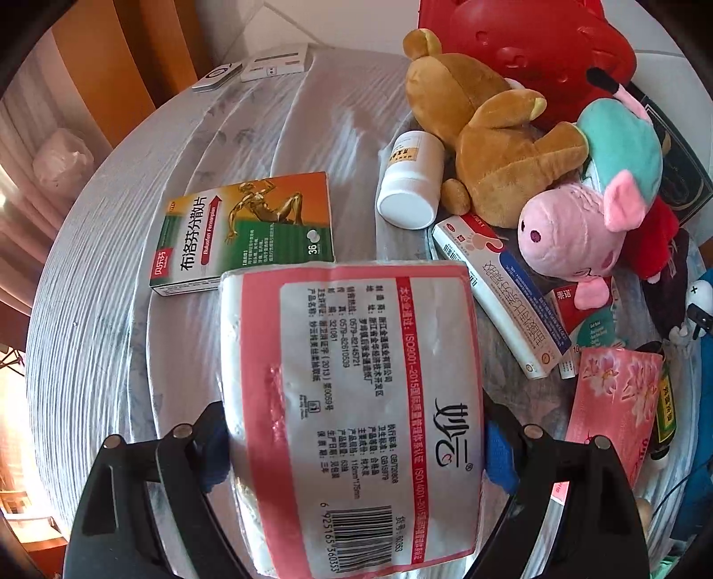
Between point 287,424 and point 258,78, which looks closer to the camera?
point 287,424

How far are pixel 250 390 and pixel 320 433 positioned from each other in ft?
0.088

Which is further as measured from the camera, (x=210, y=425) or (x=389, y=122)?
(x=389, y=122)

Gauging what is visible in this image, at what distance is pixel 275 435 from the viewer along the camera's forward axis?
79 millimetres

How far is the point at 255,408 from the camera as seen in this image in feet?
0.266

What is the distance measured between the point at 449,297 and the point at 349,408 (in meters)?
0.053

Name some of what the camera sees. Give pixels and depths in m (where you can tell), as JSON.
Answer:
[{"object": "wrapped tissue roll", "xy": [352, 401], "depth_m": 0.085}, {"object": "worktop", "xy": [112, 312]}]

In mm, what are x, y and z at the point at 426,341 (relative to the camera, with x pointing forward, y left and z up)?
(91, -25, -14)

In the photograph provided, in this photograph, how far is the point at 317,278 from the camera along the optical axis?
9.6 centimetres

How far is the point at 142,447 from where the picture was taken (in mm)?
63

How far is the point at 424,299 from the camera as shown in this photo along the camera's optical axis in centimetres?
9.4

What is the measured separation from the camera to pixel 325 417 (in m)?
0.083

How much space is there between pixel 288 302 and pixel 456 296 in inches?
2.37

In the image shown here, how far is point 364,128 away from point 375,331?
0.209 meters

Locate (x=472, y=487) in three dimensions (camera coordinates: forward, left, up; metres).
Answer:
(0.076, -0.044, -0.069)

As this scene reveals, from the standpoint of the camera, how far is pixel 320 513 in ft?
0.244

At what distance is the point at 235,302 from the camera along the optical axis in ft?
0.295
